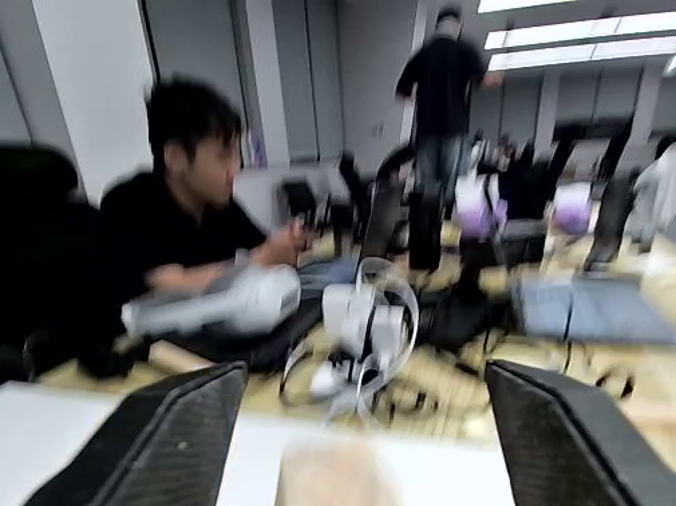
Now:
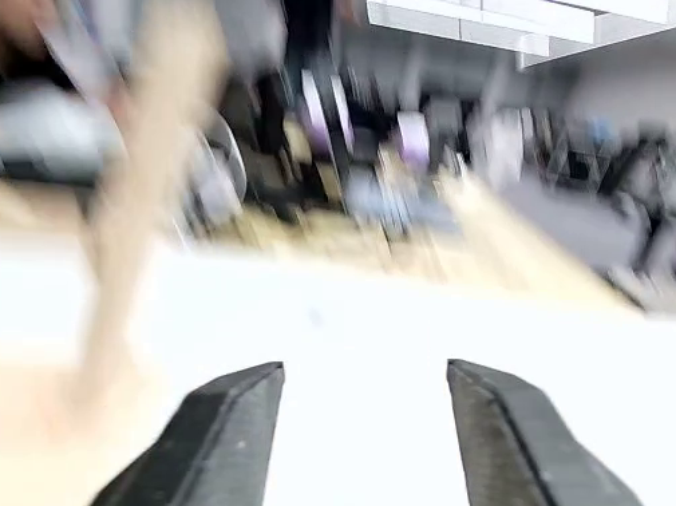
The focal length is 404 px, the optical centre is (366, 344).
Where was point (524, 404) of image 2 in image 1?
on the gripper
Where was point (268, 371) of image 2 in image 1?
on the gripper
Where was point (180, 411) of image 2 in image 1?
on the gripper
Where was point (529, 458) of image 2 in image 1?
on the gripper
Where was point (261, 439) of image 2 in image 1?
on the gripper
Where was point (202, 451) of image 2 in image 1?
on the gripper
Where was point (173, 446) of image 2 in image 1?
on the gripper
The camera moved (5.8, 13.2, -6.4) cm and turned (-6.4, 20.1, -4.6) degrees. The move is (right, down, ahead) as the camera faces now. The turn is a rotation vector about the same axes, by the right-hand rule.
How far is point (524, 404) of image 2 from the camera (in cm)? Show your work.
Same point in image 1: it moves with the camera, so can't triangulate
Depth ≈ 6.9 cm
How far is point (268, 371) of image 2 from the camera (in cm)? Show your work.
Same point in image 1: it moves with the camera, so can't triangulate
Depth ≈ 8.9 cm
